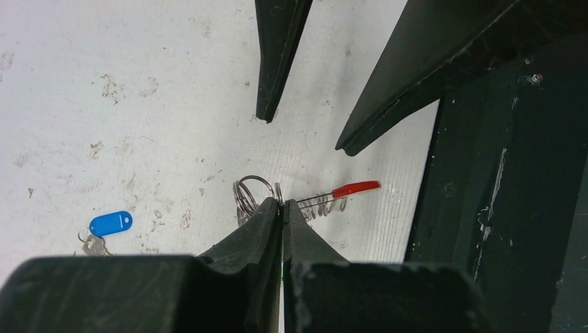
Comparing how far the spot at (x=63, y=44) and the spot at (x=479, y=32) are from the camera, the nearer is the spot at (x=479, y=32).
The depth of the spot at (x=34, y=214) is 341 mm.
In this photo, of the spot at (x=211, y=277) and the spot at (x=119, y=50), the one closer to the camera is the spot at (x=211, y=277).
